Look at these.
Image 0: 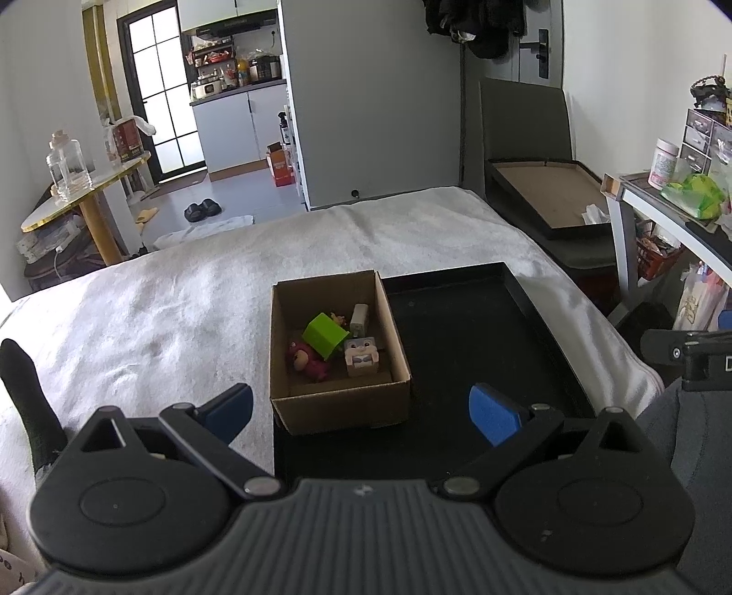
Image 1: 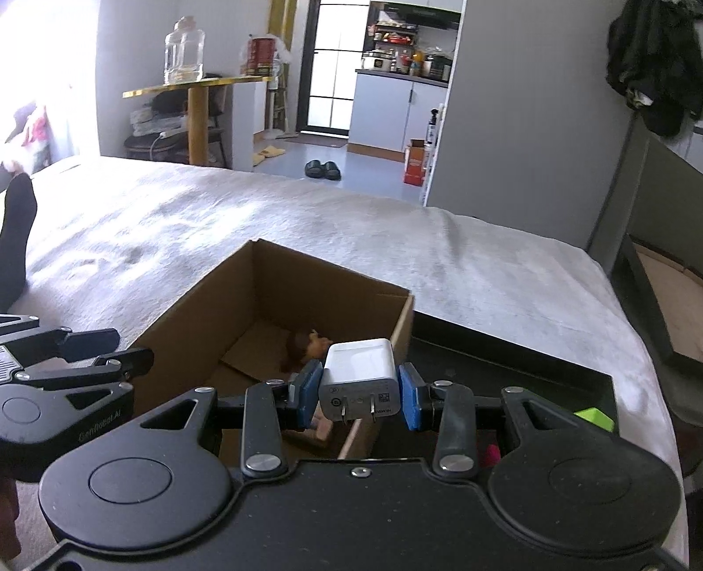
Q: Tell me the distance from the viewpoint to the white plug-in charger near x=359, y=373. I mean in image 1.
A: The range from the camera to the white plug-in charger near x=359, y=373 is 121 mm.
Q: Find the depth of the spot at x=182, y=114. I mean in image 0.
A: The distance from the camera to the spot at x=182, y=114 is 2488 mm.
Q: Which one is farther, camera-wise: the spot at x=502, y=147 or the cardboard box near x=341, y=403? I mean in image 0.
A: Comparing the spot at x=502, y=147 with the cardboard box near x=341, y=403, the object at greater depth is the spot at x=502, y=147.
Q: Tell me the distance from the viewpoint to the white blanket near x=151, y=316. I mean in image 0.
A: In camera coordinates, the white blanket near x=151, y=316 has a depth of 601 mm.
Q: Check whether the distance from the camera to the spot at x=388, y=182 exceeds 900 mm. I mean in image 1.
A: yep
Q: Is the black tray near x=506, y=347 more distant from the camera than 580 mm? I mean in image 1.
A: nope
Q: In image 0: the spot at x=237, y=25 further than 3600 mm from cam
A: nope
